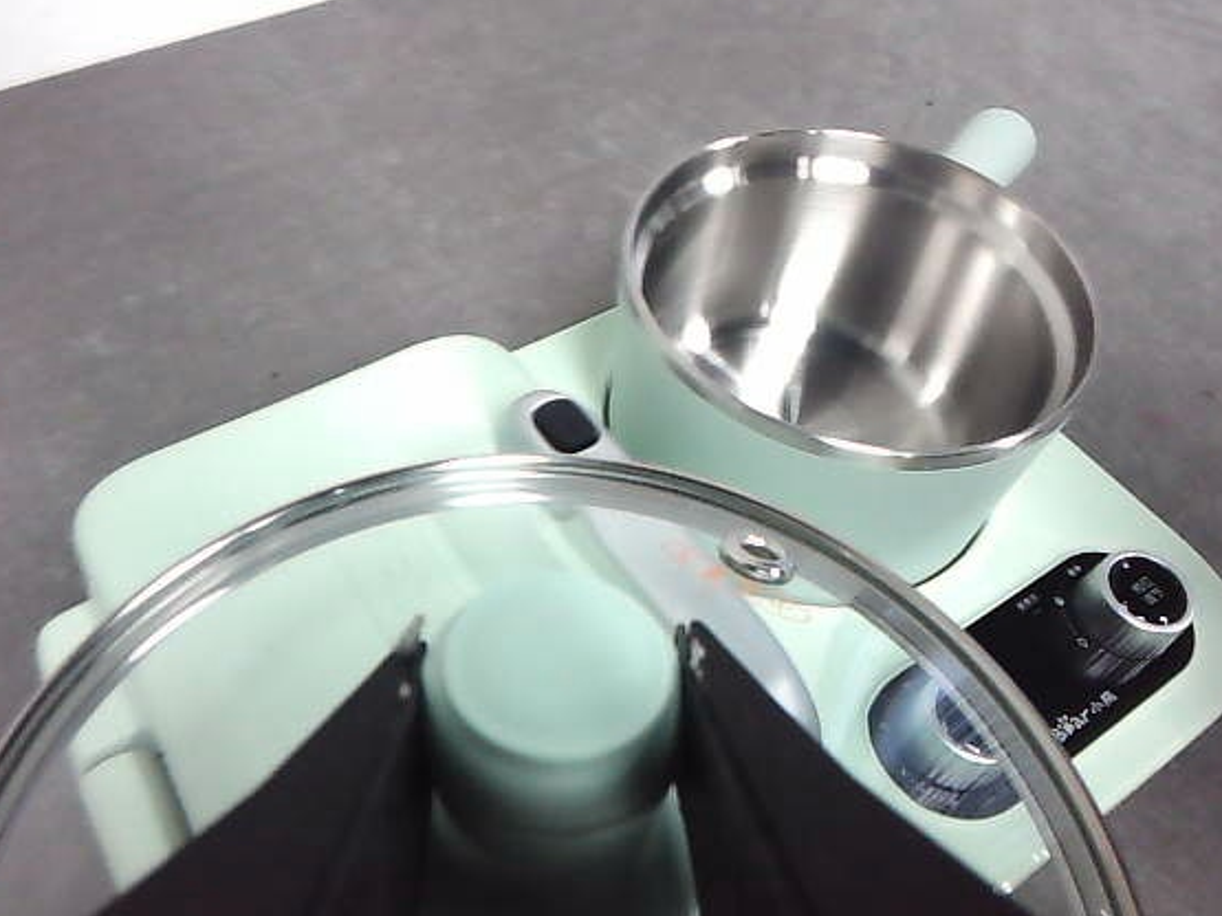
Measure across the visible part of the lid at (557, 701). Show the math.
True size ≈ 14.7 cm
Edge pixels: (31, 701), (1024, 701)
Size in the image = 1024 − 31 = 993 px
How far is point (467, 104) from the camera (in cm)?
62.0
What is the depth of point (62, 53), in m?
0.606
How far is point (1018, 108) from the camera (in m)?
0.653
